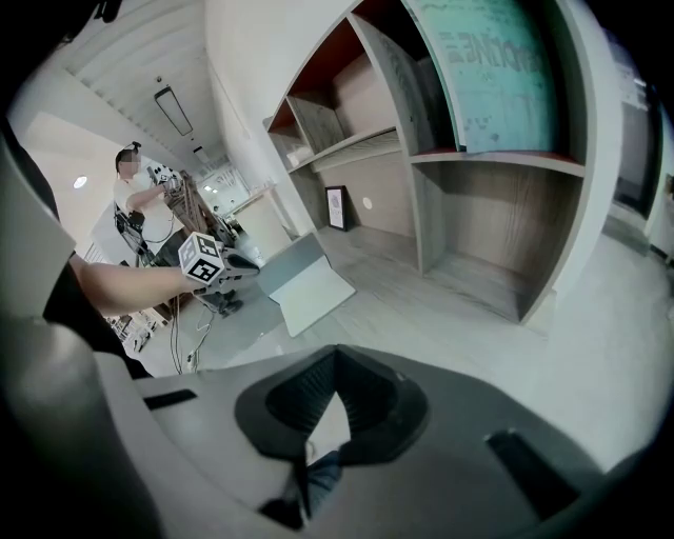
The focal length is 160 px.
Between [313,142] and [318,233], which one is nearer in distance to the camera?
[313,142]

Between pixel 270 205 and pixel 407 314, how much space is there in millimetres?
1265

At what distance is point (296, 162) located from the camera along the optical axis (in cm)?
60.2

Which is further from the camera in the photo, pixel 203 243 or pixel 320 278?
pixel 320 278

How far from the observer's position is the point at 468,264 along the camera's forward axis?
13.41 inches

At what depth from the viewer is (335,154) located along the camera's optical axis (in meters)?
0.507

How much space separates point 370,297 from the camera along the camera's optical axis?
1.299 ft

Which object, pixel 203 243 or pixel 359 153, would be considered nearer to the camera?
pixel 203 243

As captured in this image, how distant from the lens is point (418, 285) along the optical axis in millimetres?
363

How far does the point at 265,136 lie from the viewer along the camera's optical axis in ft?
2.883

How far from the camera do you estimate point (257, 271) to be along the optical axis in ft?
1.385

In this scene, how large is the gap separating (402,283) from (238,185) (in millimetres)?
5406

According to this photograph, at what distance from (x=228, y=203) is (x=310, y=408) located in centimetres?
556.2

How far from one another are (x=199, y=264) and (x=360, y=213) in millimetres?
601

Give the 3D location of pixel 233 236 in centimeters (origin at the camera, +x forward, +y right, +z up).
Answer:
(381.0, -281.6, 88.4)

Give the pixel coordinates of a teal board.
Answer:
(490, 73)

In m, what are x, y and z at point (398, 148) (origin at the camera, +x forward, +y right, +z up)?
(0.331, 0.156, 0.305)

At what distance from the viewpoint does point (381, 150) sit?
367mm
